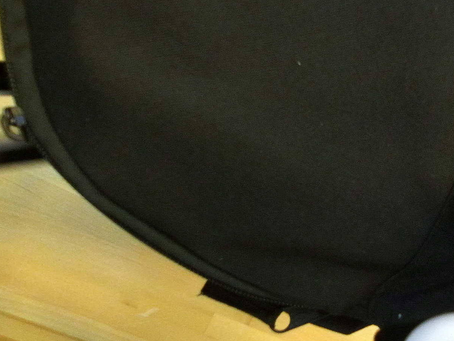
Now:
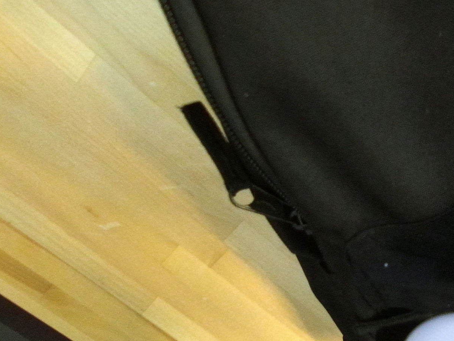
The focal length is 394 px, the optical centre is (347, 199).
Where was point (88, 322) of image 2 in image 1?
out of view
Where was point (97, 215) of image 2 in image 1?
[135, 306]
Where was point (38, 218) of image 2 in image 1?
[87, 322]
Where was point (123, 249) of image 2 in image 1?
[167, 329]
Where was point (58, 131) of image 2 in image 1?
[81, 244]
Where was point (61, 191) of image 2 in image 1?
[99, 294]
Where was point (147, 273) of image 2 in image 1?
out of view
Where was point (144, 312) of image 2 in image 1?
out of view
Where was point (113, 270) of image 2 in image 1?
out of view
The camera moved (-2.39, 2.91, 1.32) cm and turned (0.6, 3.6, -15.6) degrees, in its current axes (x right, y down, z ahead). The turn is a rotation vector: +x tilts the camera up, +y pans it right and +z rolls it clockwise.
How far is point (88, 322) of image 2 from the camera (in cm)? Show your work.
In image 1: out of view, so can't triangulate
Depth ≈ 37.0 cm
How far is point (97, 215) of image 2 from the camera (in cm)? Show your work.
In image 1: (135, 306)
Lens distortion: small
With the camera's turn undone = (135, 306) rotated by (-0.6, -3.6, 15.6) degrees = (79, 248)
Parallax in y = 248 − 215 = 33 px
Pixels from centre = 248 − 199 = 49 px
Depth = (focal length × move down − pixels from centre × move ahead) / parallax = (394 × 2.91 − 49 × 1.32) / 33 = (1146.54 − 64.68) / 33 = 1081.86 / 33 = 32.8 cm
